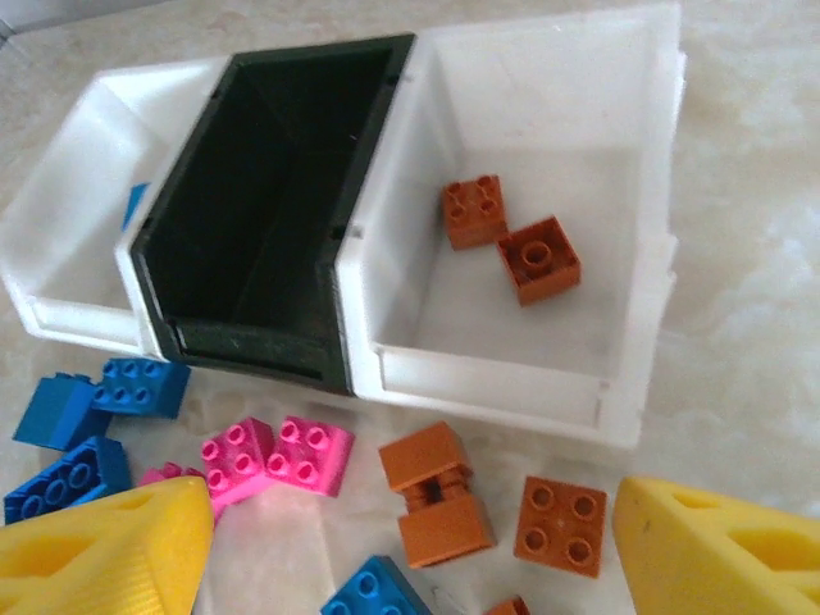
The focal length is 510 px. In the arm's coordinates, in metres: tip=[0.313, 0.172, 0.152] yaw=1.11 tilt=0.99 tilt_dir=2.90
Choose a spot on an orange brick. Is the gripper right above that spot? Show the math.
Orange brick: pixel (561, 515)
Spot straight below the gripper: (512, 545)
Error right in the image ≈ 0.021 m
Error up in the image ≈ 0.010 m
Image right, in the arm's axes = (cos(yaw), sin(yaw)) = (cos(1.11), sin(1.11)) = (0.445, 0.896)
Image up, in the arm's axes = (-sin(yaw), cos(yaw)) = (-0.896, 0.445)
Move = error right × image right + error up × image up = 0.021 × (0.445, 0.896) + 0.010 × (-0.896, 0.445) = (0.000, 0.023) m
Goal = tip + move = (0.313, 0.172) + (0.000, 0.023) = (0.313, 0.195) m
Length of the move = √(0.000² + 0.023²) = 0.023 m
Lined up (within 0.02 m)? 0.023 ≥ 0.02, so no
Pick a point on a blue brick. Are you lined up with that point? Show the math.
Blue brick: pixel (92, 470)
Spot straight below the gripper: (512, 545)
Error right in the image ≈ -0.223 m
Error up in the image ≈ 0.043 m
Image right, in the arm's axes = (cos(yaw), sin(yaw)) = (cos(1.11), sin(1.11)) = (0.445, 0.896)
Image up, in the arm's axes = (-sin(yaw), cos(yaw)) = (-0.896, 0.445)
Move = error right × image right + error up × image up = -0.223 × (0.445, 0.896) + 0.043 × (-0.896, 0.445) = (-0.138, -0.181) m
Goal = tip + move = (0.313, 0.172) + (-0.138, -0.181) = (0.175, -0.009) m
Length of the move = √((-0.138)² + (-0.181)²) = 0.228 m
Lined up (within 0.02 m)? 0.228 ≥ 0.02, so no
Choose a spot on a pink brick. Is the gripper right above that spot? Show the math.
Pink brick: pixel (309, 460)
Spot straight below the gripper: (512, 545)
Error right in the image ≈ -0.091 m
Error up in the image ≈ 0.040 m
Image right, in the arm's axes = (cos(yaw), sin(yaw)) = (cos(1.11), sin(1.11)) = (0.445, 0.896)
Image up, in the arm's axes = (-sin(yaw), cos(yaw)) = (-0.896, 0.445)
Move = error right × image right + error up × image up = -0.091 × (0.445, 0.896) + 0.040 × (-0.896, 0.445) = (-0.076, -0.064) m
Goal = tip + move = (0.313, 0.172) + (-0.076, -0.064) = (0.237, 0.108) m
Length of the move = √((-0.076)² + (-0.064)²) = 0.099 m
Lined up (within 0.02 m)? 0.099 ≥ 0.02, so no
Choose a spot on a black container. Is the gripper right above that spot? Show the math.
Black container: pixel (235, 249)
Spot straight below the gripper: (512, 545)
Error right in the image ≈ -0.148 m
Error up in the image ≈ 0.169 m
Image right, in the arm's axes = (cos(yaw), sin(yaw)) = (cos(1.11), sin(1.11)) = (0.445, 0.896)
Image up, in the arm's axes = (-sin(yaw), cos(yaw)) = (-0.896, 0.445)
Move = error right × image right + error up × image up = -0.148 × (0.445, 0.896) + 0.169 × (-0.896, 0.445) = (-0.217, -0.057) m
Goal = tip + move = (0.313, 0.172) + (-0.217, -0.057) = (0.096, 0.115) m
Length of the move = √((-0.217)² + (-0.057)²) = 0.224 m
Lined up (within 0.02 m)? 0.224 ≥ 0.02, so no
